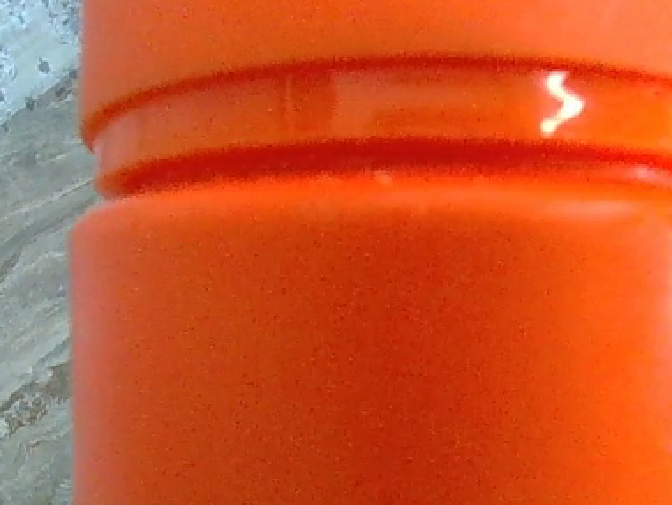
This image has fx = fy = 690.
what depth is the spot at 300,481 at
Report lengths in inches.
The spot at 300,481 sits about 1.8 in away.
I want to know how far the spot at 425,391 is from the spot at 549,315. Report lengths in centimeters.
Just about 0.9 cm.
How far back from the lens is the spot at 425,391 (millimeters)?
44 mm or so.
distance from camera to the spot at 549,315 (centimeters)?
I'd say 4.4 cm.
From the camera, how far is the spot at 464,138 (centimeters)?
4.7 cm, roughly.
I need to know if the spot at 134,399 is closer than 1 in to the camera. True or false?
false
